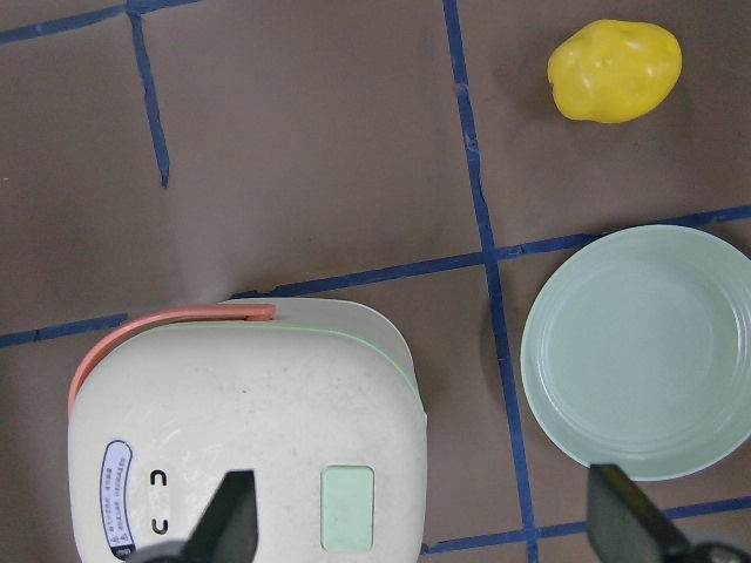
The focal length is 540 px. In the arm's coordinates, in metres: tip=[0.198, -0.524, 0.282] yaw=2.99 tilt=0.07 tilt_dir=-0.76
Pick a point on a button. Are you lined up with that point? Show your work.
Button: pixel (345, 483)
Going straight down, the gripper lands at: (414, 373)
Offset right in the image ~ -0.035 m
Offset up in the image ~ -0.047 m
Image right, in the arm's axes = (cos(yaw), sin(yaw)) = (cos(2.99), sin(2.99)) = (-0.989, 0.151)
Image up, in the arm's axes = (-sin(yaw), cos(yaw)) = (-0.151, -0.989)
Move = offset right * image right + offset up * image up = -0.035 * (-0.989, 0.151) + (-0.047) * (-0.151, -0.989) = (0.042, 0.041) m
Goal = tip + move = (0.198, -0.524) + (0.042, 0.041) = (0.240, -0.483) m
Distance to move = sqrt(0.042**2 + 0.041**2) = 0.059 m
Lined up (within 0.02 m)? 0.059 >= 0.02, so no
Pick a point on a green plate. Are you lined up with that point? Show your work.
Green plate: pixel (637, 363)
Going straight down, the gripper lands at: (414, 373)
Offset right in the image ~ 0.179 m
Offset up in the image ~ -0.024 m
Image right, in the arm's axes = (cos(yaw), sin(yaw)) = (cos(2.99), sin(2.99)) = (-0.989, 0.151)
Image up, in the arm's axes = (-sin(yaw), cos(yaw)) = (-0.151, -0.989)
Move = offset right * image right + offset up * image up = 0.179 * (-0.989, 0.151) + (-0.024) * (-0.151, -0.989) = (-0.173, 0.051) m
Goal = tip + move = (0.198, -0.524) + (-0.173, 0.051) = (0.025, -0.473) m
Distance to move = sqrt((-0.173)**2 + 0.051**2) = 0.180 m
Lined up (within 0.02 m)? 0.180 >= 0.02, so no
